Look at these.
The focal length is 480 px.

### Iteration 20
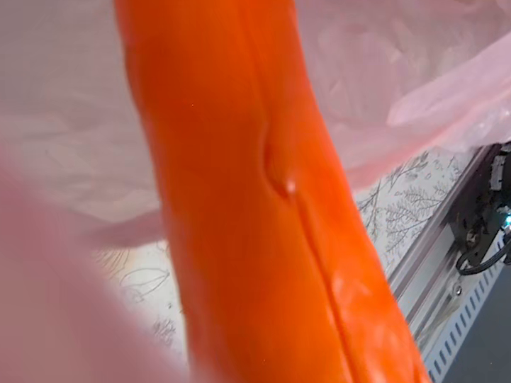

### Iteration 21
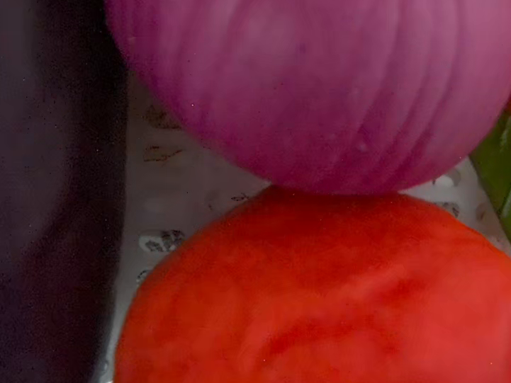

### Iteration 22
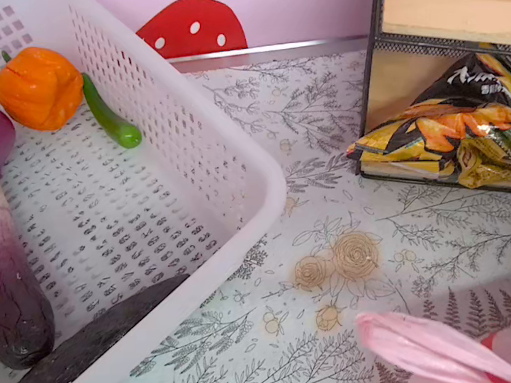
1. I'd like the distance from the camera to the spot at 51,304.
Roughly 418 mm.
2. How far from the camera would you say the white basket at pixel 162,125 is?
435 mm.
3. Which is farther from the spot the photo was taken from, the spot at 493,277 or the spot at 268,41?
That would be the spot at 268,41.
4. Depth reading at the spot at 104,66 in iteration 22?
It's roughly 468 mm from the lens.
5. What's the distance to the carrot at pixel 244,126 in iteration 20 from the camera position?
It's roughly 72 mm from the lens.
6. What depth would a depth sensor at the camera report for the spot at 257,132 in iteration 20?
Roughly 72 mm from the viewpoint.
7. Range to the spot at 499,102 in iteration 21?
Approximately 74 mm.
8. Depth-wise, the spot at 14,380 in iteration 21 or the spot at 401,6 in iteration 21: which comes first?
The closer one is the spot at 401,6 in iteration 21.
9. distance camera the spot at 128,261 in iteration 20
273 mm.
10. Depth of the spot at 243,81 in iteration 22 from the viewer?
Roughly 524 mm.
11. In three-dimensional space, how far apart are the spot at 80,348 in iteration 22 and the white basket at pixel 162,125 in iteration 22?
They're about 177 mm apart.
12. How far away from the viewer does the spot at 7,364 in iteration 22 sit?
About 363 mm.
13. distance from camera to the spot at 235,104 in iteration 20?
Roughly 72 mm from the viewpoint.
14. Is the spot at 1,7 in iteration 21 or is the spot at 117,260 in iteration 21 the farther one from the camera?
The spot at 117,260 in iteration 21 is farther.
